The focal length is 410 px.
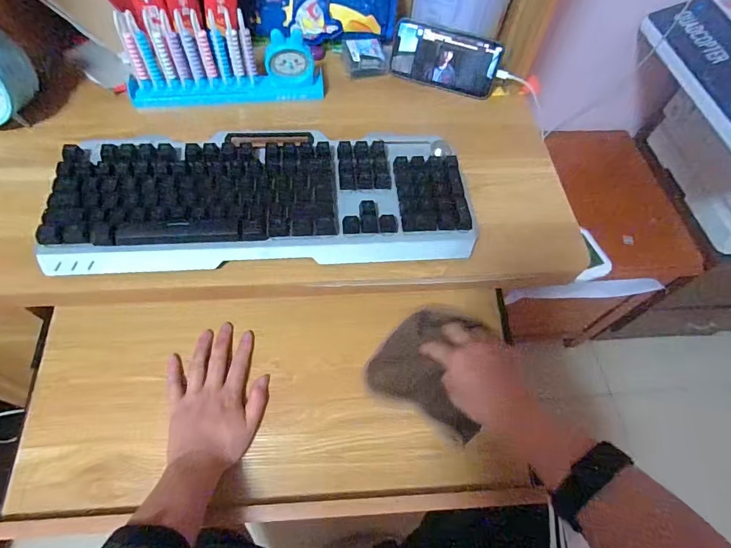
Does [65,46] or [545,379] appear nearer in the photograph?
[65,46]

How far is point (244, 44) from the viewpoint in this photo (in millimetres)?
511

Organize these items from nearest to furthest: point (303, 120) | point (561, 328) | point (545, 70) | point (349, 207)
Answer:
point (349, 207)
point (303, 120)
point (545, 70)
point (561, 328)

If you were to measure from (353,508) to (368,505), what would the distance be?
18 millimetres

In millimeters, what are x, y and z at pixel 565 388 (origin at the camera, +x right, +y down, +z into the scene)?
(591, 338, 1221)

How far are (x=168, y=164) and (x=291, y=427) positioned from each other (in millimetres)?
328

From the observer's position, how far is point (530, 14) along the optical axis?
523mm

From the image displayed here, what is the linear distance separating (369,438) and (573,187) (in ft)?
2.871

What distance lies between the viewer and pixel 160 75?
20.45 inches

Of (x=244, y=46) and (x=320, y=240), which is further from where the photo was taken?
(x=244, y=46)

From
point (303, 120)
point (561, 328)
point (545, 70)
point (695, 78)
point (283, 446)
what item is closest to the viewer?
point (283, 446)

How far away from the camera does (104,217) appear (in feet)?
1.323

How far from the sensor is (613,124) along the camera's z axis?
93.9 centimetres

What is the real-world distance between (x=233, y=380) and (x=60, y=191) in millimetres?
269

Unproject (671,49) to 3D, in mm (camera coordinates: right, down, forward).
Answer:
(511, -374, 688)

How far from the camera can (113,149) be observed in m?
0.441

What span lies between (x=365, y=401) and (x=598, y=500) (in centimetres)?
26.1

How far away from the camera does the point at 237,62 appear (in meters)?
0.529

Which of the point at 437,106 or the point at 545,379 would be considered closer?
the point at 437,106

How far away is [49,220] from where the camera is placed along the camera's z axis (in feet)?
1.301

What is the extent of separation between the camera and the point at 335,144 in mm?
470

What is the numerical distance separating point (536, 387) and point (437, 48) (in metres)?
1.050

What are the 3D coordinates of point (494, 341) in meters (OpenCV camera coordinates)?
(0.173, 0.091, 0.551)
